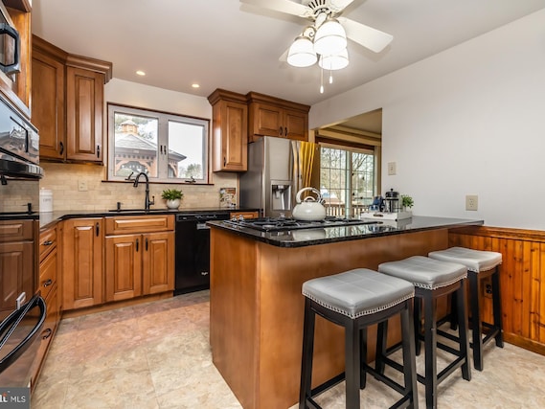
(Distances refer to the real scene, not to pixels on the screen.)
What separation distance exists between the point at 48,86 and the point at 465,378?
396 cm

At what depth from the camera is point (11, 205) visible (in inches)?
36.7

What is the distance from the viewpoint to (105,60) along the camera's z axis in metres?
2.68

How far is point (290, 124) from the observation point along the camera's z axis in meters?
3.89

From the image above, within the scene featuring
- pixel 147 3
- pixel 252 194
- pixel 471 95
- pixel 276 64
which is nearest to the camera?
pixel 147 3

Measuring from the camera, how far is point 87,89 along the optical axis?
2686 millimetres

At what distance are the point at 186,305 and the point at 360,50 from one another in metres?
3.01

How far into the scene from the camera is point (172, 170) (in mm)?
3491

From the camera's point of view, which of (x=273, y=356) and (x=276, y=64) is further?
(x=276, y=64)

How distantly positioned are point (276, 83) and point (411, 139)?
167 cm

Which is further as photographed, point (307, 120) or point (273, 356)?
point (307, 120)

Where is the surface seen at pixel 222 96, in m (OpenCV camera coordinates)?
(-0.65, -1.41, 3.45)

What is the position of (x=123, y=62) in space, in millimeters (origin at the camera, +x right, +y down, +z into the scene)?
(-1541, -1460, 2721)

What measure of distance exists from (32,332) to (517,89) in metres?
3.29

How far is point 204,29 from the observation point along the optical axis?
85.0 inches

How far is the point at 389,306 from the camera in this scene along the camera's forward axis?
3.75 ft

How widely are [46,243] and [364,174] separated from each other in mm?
5179

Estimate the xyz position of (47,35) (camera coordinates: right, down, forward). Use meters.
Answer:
(-1.93, -1.44, 2.25)

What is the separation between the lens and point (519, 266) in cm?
206

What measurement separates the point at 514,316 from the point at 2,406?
9.80ft

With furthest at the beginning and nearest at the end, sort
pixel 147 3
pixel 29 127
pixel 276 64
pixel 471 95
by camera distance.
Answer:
1. pixel 276 64
2. pixel 471 95
3. pixel 147 3
4. pixel 29 127

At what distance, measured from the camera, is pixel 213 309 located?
176 cm
